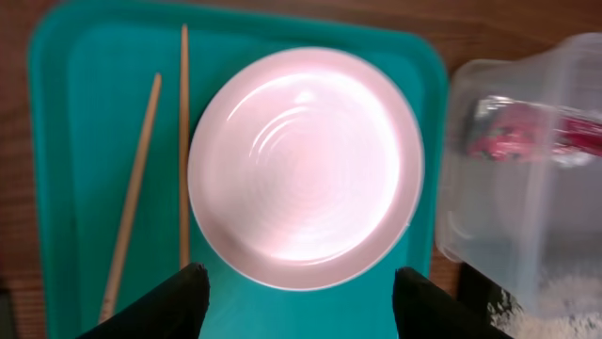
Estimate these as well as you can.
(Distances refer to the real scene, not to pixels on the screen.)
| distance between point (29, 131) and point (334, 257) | 0.24 m |
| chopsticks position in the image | (183, 141) |
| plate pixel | (306, 169) |
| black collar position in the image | No black collar visible |
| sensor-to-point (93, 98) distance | 0.21 m |
